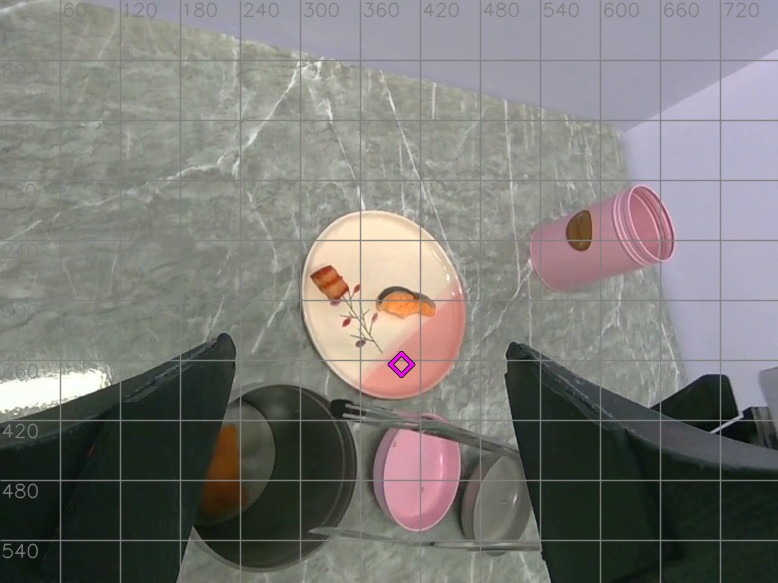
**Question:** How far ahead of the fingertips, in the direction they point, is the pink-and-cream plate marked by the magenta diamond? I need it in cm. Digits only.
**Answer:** 18.9

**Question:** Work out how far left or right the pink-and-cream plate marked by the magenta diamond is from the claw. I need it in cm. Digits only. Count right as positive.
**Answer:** 1.9

